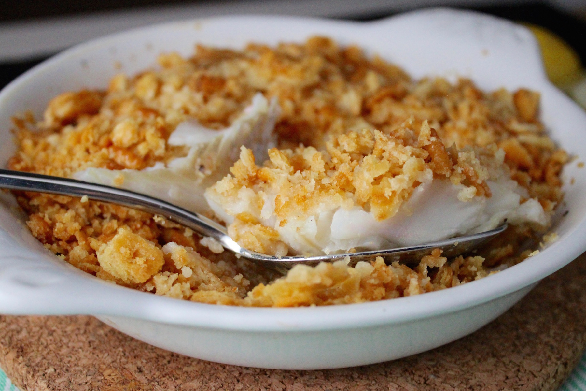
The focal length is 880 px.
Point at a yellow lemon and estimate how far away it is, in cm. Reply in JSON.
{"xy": [557, 57], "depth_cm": 40.8}
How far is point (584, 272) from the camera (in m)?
0.286
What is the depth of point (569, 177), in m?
0.284
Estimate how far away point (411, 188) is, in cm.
24.1
